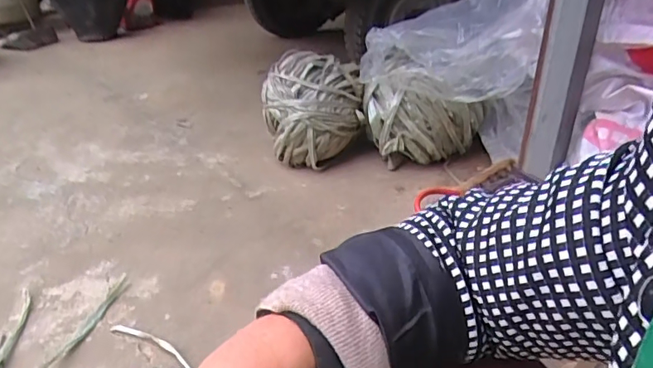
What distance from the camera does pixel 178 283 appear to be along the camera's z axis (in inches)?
44.42

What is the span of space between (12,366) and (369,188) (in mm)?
970

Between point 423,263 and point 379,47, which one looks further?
point 379,47

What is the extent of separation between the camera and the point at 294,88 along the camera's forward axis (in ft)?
5.174

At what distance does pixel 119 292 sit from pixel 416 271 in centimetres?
94.9

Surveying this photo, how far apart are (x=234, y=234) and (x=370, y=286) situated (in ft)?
3.434

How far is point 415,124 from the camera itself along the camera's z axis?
1466 millimetres

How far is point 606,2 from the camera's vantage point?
104.1 centimetres

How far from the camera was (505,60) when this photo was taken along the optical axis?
1.240 metres

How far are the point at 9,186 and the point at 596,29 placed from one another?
1662 mm

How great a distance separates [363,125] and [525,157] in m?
0.528

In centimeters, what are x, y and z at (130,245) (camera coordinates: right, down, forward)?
(-48.7, 15.3, 127.2)

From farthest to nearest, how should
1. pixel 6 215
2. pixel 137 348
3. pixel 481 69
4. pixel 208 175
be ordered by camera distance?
pixel 208 175
pixel 6 215
pixel 481 69
pixel 137 348

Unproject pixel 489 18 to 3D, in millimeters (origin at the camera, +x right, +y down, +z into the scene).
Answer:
(390, -396, 1227)

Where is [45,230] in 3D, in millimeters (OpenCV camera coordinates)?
(-728, 121, 1329)

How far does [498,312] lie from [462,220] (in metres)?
0.060

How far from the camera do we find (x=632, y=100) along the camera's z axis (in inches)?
42.33

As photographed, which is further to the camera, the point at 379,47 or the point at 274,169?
the point at 274,169

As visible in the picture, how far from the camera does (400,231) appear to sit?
33.9 cm

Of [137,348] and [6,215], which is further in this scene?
[6,215]

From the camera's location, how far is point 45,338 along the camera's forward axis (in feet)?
3.242

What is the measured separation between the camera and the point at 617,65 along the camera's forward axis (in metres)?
1.079

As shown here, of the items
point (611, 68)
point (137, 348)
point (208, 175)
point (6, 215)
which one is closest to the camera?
point (137, 348)
